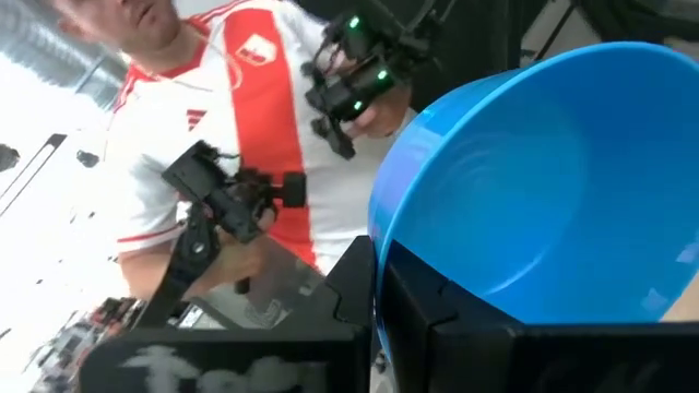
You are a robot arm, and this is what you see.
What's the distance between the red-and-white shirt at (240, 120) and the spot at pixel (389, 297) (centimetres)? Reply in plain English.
Around 62.3 cm, point to point.
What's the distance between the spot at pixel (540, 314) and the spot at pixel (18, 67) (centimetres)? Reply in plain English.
Around 406.8 cm, point to point.
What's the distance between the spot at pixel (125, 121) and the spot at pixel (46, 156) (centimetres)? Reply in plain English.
Around 302.0 cm, point to point.
